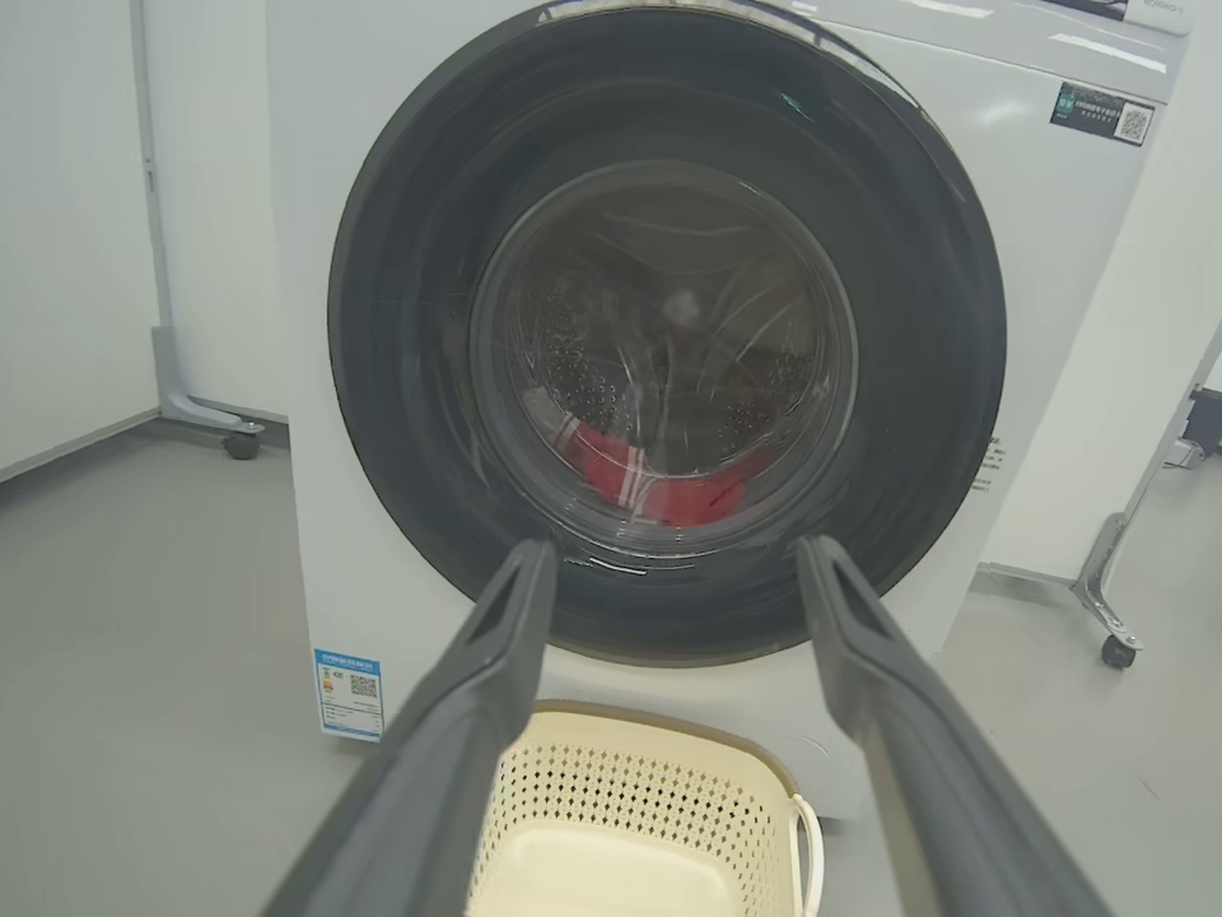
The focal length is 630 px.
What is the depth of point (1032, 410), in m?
0.456
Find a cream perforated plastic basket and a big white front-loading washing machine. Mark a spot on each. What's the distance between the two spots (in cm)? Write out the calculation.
Cream perforated plastic basket: pixel (644, 819), depth ≈ 60.6 cm
Big white front-loading washing machine: pixel (679, 231), depth ≈ 45.8 cm
Gap in the image plane ≈ 51.5 cm
Depth gap = 60.6 − 45.8 = 14.8 cm
Distance = √(gap in the image plane² + depth gap²) = √(51.5² + 14.8²) = 53.6 cm
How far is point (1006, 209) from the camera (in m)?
0.404
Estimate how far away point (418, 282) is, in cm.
43.1
